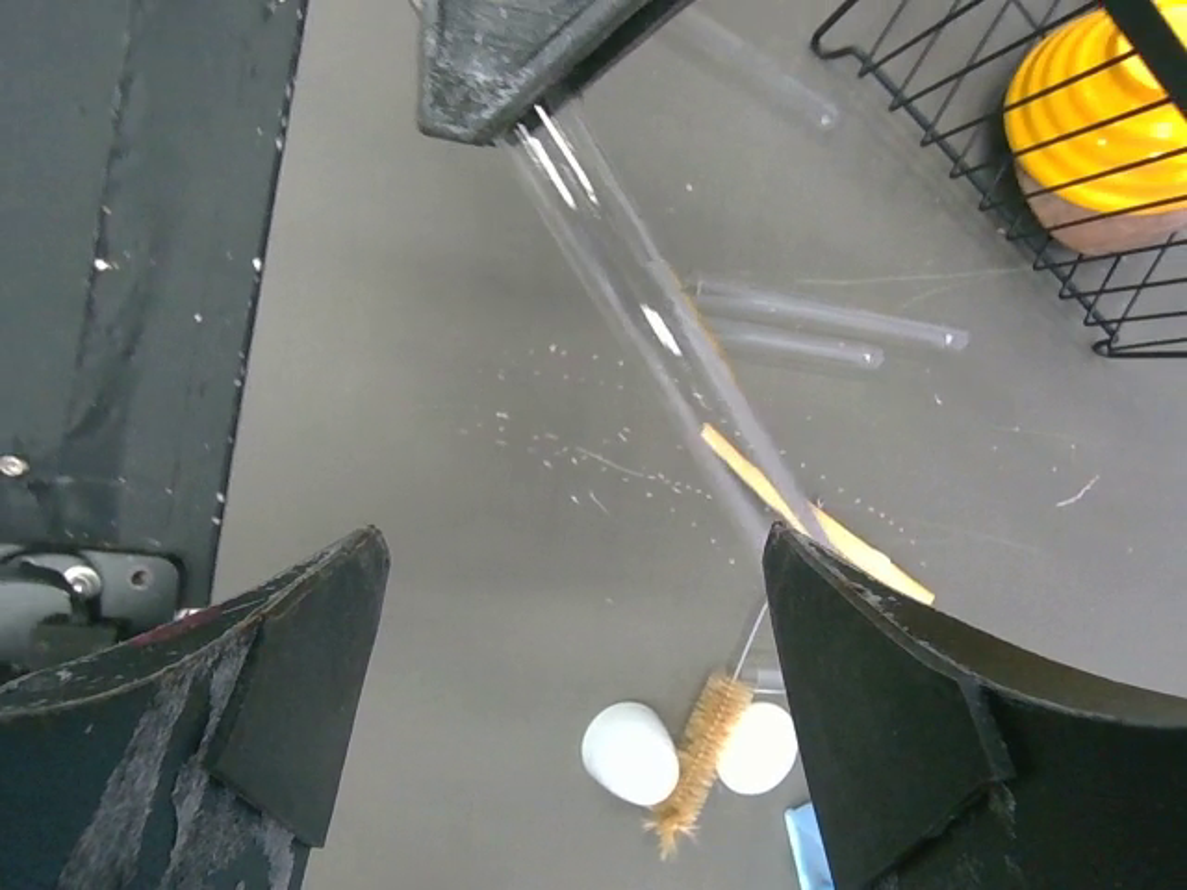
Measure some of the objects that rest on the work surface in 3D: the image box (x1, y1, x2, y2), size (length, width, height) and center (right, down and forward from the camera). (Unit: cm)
- white round object: [581, 703, 679, 807]; [3.8, 3.6, 3.9]; [1.5, 15.2, 35.8] cm

